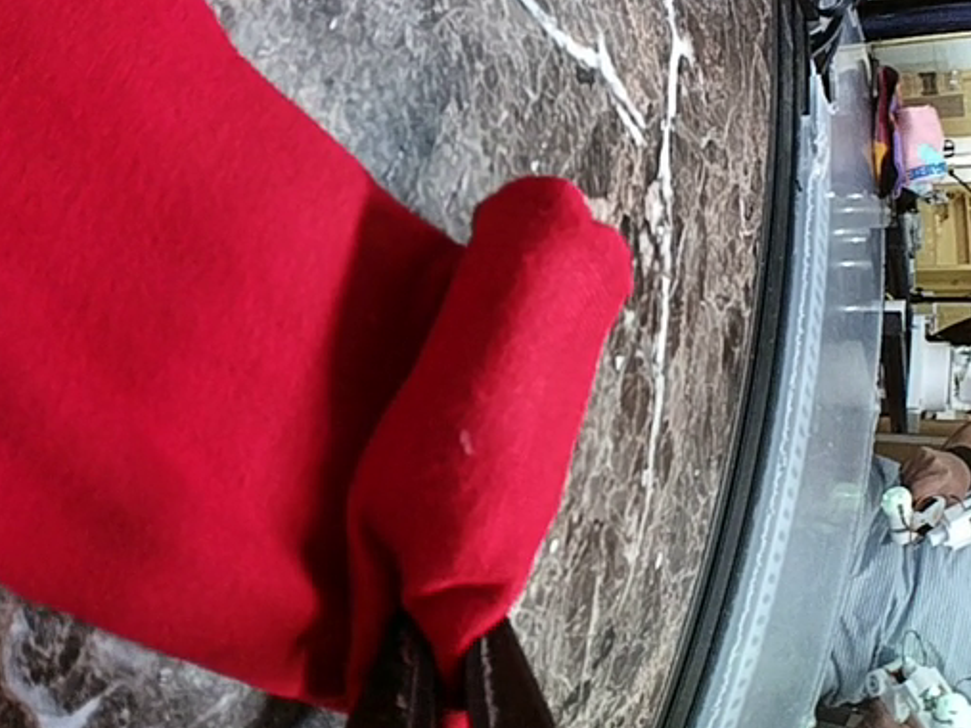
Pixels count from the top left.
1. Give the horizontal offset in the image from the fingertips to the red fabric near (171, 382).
33 mm left
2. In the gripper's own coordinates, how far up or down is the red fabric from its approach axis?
45 mm up
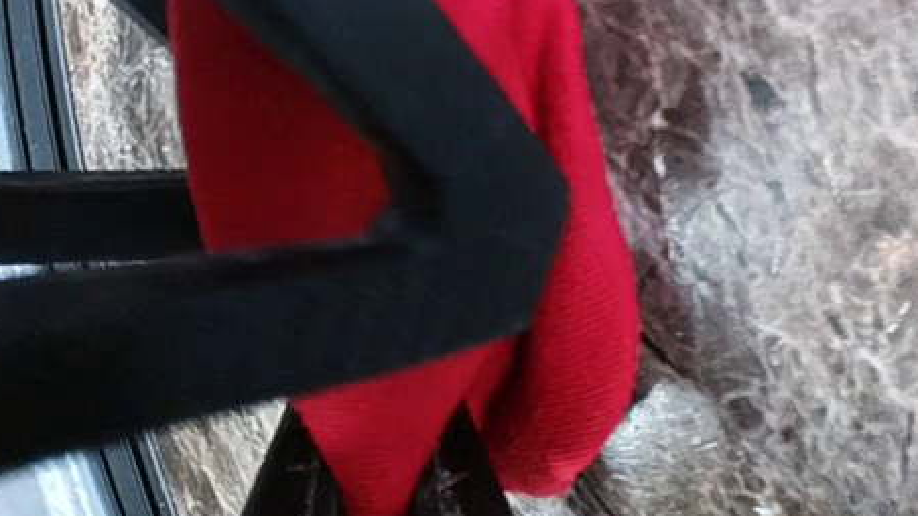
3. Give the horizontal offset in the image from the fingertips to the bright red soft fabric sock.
9 mm left
